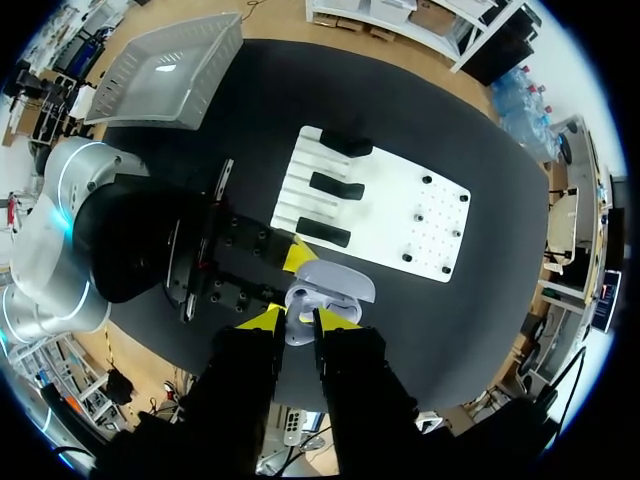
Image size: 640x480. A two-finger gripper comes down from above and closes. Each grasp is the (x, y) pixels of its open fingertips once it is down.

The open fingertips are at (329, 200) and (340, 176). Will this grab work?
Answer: Yes

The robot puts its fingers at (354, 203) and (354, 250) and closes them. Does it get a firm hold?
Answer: No

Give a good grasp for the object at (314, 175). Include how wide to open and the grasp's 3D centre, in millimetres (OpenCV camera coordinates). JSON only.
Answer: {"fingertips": [[330, 203], [338, 173]], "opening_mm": 42, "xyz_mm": [36, -59, 271]}

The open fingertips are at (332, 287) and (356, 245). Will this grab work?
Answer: No

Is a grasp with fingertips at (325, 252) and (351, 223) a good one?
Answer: Yes

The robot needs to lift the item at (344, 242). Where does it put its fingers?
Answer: [[316, 246], [326, 215]]

